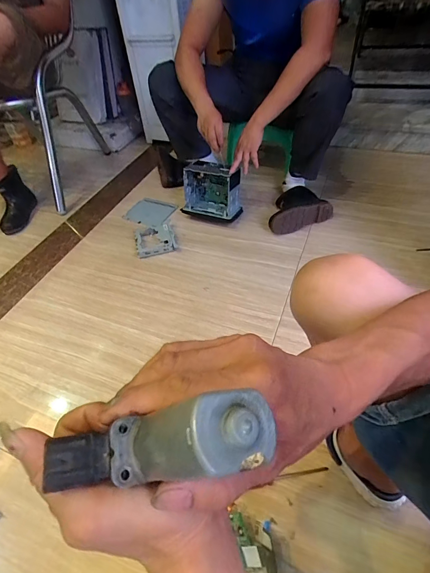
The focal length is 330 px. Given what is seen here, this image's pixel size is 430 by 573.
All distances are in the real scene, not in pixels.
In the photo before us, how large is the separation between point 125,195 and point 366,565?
1.30 m

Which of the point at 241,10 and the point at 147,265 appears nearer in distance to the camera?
the point at 241,10

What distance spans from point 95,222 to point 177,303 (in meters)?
0.55

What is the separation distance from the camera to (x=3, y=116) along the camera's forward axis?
58.42 inches

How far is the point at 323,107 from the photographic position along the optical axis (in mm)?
949

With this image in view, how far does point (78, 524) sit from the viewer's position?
0.510 feet

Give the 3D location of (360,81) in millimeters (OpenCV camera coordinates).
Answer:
(543, -764, 1245)

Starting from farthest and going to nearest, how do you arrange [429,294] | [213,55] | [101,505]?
1. [213,55]
2. [429,294]
3. [101,505]

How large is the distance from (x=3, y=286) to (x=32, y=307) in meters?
0.15

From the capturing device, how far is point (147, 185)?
1.34 m

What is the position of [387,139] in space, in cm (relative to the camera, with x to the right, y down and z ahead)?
(67.6, -57.8, 131.1)

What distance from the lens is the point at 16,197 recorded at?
4.062 feet

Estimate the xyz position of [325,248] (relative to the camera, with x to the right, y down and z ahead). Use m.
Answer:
(0.353, -0.120, 1.063)

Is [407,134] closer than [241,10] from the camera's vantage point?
No

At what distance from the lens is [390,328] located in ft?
0.86

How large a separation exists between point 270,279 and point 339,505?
22.90 inches

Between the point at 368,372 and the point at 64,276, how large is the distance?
1029 millimetres

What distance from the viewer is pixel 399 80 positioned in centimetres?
122.7

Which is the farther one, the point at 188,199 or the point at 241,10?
the point at 188,199

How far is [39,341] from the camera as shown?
0.91 m

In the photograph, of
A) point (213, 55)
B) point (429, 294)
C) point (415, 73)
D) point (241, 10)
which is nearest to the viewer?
point (429, 294)

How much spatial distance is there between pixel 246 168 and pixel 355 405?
0.95 m

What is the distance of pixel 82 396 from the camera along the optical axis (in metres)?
0.80
